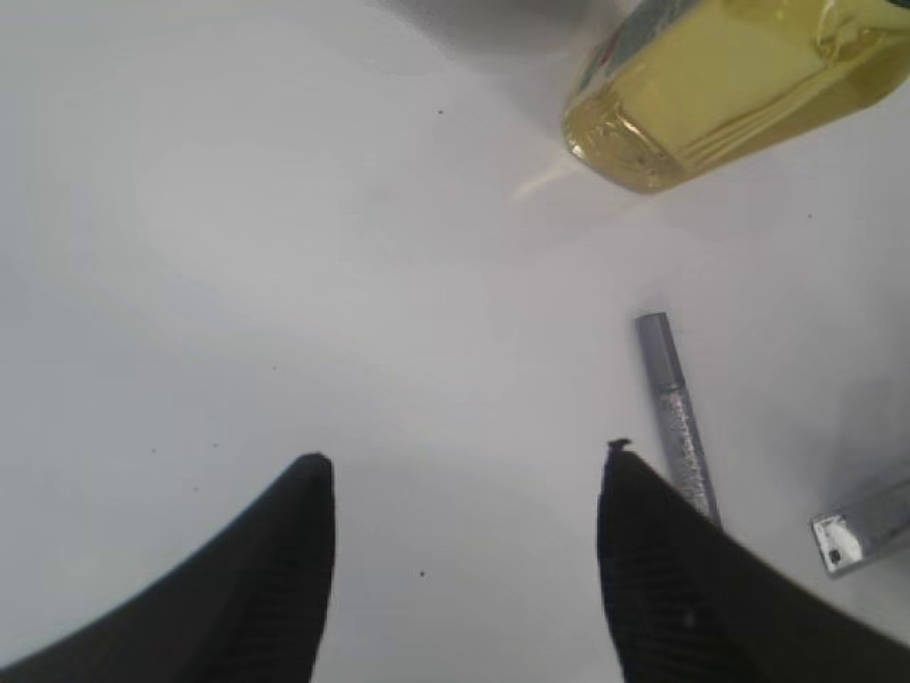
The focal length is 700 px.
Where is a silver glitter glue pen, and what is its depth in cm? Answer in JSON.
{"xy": [676, 413], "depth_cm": 29.2}
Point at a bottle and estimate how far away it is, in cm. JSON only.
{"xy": [711, 86], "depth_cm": 21.8}
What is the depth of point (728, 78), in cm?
21.0
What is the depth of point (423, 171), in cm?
28.1
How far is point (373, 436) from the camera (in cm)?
27.1
